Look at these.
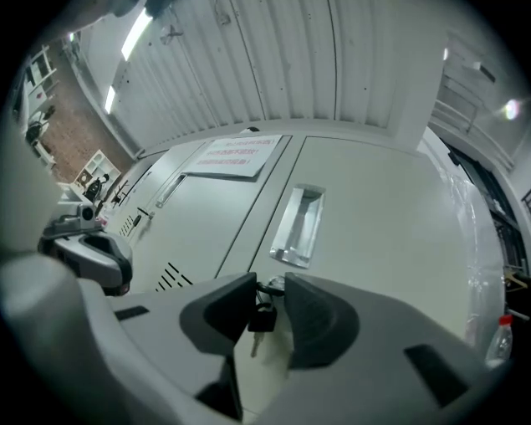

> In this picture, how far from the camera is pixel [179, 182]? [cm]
25.7
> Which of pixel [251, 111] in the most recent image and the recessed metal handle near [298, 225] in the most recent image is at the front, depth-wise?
recessed metal handle near [298, 225] in the most recent image
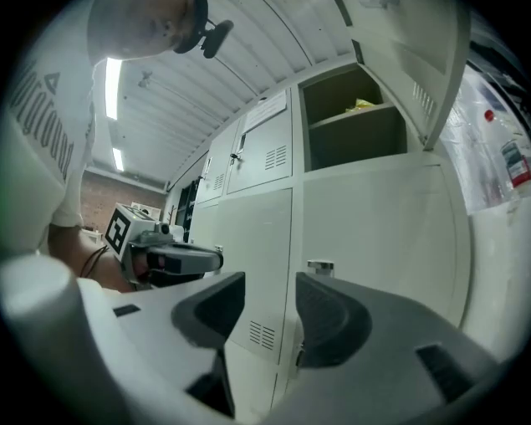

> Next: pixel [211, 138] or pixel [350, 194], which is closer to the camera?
pixel [350, 194]
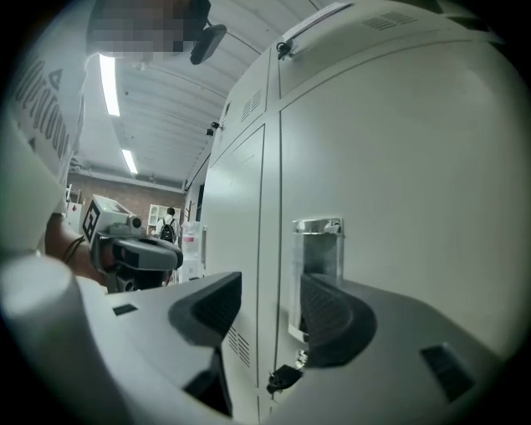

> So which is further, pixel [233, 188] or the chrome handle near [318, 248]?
pixel [233, 188]
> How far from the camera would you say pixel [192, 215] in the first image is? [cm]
18.7
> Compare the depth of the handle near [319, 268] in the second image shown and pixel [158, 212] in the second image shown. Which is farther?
pixel [158, 212] in the second image shown
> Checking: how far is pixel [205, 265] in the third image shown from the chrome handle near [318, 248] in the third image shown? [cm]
28.2
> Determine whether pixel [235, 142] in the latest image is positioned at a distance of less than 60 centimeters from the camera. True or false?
True.
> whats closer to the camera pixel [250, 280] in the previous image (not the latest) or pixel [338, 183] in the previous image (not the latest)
pixel [338, 183] in the previous image (not the latest)
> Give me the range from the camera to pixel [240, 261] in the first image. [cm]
13.0
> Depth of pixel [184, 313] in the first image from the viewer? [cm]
4.0
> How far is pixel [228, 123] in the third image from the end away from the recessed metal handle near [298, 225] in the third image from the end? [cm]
180.8
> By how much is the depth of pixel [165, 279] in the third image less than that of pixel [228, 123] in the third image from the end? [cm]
124.4
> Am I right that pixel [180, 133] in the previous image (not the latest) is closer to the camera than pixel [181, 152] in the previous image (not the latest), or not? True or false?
True.
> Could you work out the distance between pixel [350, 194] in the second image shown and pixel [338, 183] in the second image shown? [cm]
3.0
